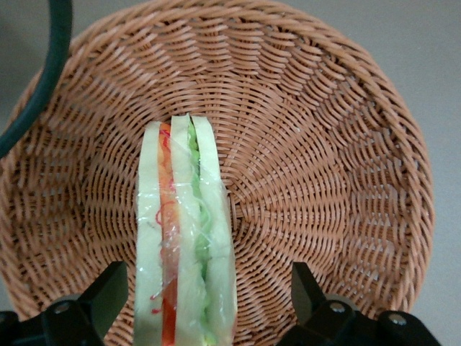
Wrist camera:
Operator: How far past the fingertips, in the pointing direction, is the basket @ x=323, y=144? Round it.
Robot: Roughly 7 cm.
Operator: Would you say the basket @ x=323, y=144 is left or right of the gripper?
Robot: Right.
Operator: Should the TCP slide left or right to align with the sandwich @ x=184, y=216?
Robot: Left.
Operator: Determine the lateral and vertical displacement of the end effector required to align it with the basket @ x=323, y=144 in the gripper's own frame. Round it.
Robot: 8 cm right, 7 cm up.
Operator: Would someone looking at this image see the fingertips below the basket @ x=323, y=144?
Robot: Yes.
